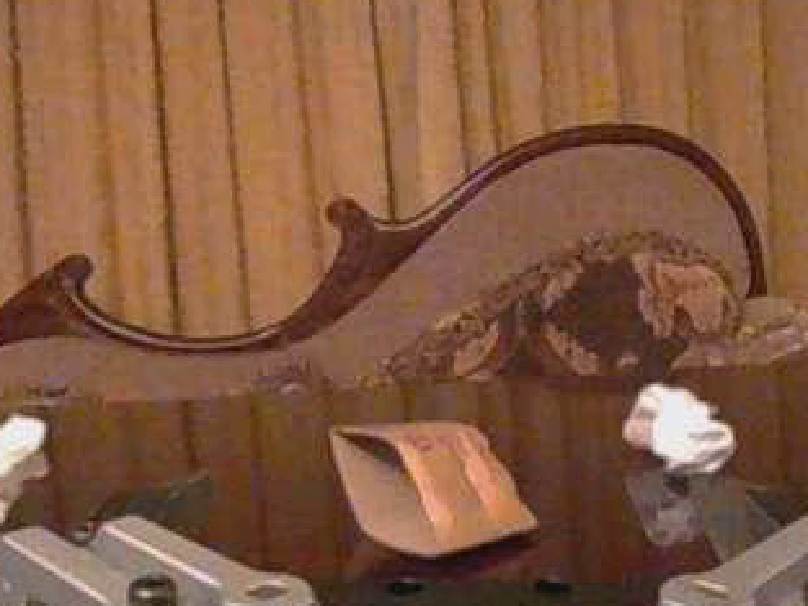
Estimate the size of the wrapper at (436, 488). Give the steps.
Real size ≈ 8.1 cm
Opposite edges: (347, 494), (512, 484)
Size in pixels = sqrt((512 - 347)^2 + (494 - 484)^2) = 165 px
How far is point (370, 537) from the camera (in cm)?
47.1
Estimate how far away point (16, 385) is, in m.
1.95
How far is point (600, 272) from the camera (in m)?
1.74
